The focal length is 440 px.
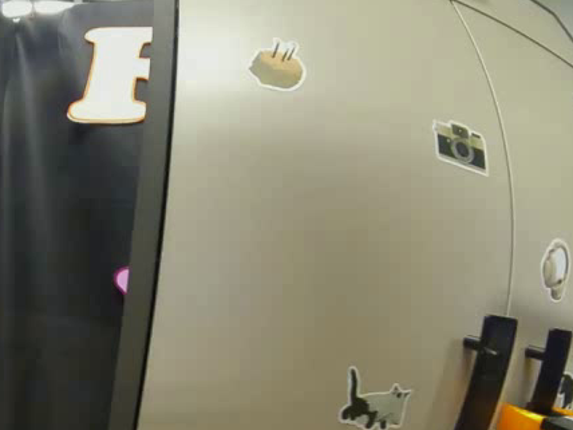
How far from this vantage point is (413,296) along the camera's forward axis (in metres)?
0.272

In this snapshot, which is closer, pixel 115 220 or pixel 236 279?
pixel 236 279

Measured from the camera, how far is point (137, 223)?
23.0 cm

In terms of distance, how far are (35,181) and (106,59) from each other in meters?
0.393

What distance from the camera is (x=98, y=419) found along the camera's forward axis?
74.4 cm

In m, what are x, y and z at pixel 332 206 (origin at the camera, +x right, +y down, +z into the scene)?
(0.029, -0.006, 0.267)

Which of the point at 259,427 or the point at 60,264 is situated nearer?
the point at 259,427

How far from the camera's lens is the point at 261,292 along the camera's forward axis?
0.246 metres

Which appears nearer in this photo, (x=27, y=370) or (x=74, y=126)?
(x=27, y=370)

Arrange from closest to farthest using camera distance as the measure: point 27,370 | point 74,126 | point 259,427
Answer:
1. point 259,427
2. point 27,370
3. point 74,126

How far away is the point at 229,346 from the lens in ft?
0.773

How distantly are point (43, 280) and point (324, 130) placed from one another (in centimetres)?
74.9

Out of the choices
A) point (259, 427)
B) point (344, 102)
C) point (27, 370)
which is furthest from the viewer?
point (27, 370)

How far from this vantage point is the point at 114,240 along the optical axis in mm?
837

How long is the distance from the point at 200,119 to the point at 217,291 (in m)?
0.117

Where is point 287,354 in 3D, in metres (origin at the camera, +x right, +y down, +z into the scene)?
(0.004, 0.091, 0.244)

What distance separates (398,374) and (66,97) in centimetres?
93.8

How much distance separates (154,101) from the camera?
9.77 inches

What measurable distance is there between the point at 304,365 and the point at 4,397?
81.4 cm

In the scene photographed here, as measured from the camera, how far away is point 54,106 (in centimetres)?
86.3

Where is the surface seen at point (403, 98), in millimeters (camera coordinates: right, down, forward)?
(94, -97, 301)

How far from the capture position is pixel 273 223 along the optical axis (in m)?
0.255

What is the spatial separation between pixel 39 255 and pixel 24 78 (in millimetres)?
506
